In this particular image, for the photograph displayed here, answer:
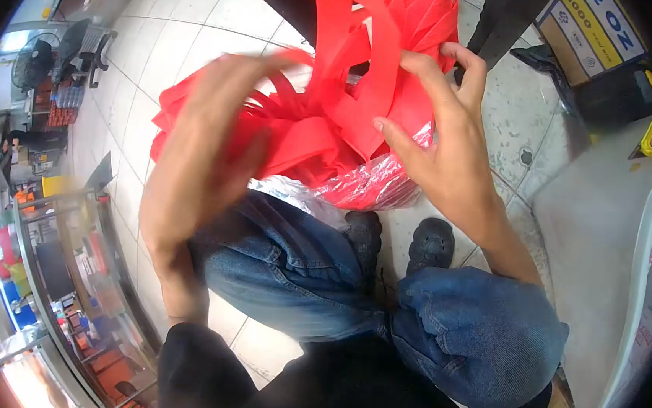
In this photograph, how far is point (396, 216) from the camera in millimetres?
562

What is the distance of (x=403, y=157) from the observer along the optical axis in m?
0.186

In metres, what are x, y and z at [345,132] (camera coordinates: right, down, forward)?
(0.020, -0.072, 0.230)

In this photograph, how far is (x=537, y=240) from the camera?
0.436 meters

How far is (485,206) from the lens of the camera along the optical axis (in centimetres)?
15.0

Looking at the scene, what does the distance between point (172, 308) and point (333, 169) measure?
27.8 cm

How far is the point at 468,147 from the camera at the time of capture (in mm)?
139

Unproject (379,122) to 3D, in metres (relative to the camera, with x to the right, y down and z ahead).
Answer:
(0.049, -0.074, 0.202)

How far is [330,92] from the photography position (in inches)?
8.17

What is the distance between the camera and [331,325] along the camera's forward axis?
37.9cm

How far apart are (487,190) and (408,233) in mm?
421

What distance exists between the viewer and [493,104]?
0.433 m

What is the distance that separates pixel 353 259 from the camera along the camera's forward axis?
469 mm

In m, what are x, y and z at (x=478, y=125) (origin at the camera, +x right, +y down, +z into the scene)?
(0.117, -0.060, 0.146)
